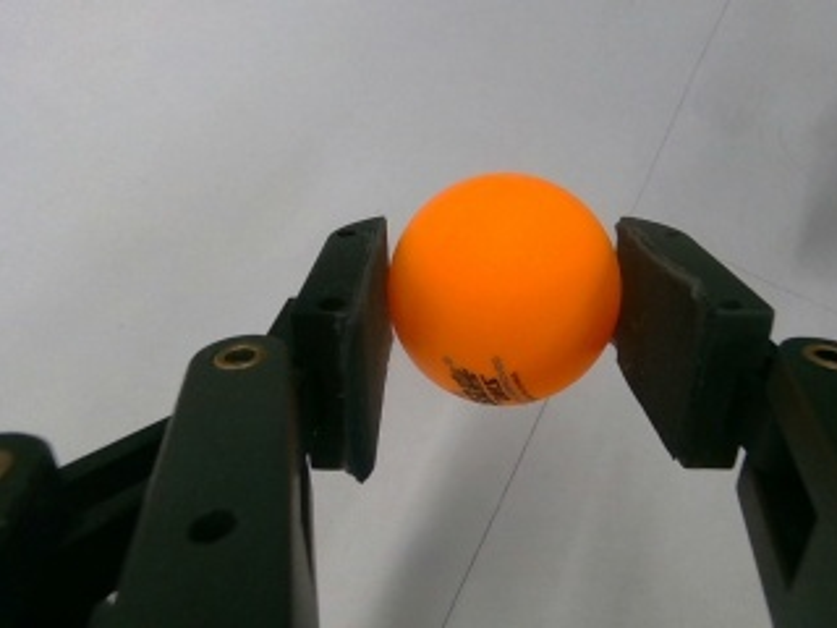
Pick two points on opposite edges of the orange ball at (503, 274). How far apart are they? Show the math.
Physical span: about 3.5 cm
Edges: (503, 174), (503, 404)
Span in the image = 404 - 174 = 230 px
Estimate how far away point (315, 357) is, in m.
0.074
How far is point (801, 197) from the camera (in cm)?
23.5
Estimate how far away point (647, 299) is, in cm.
8.7
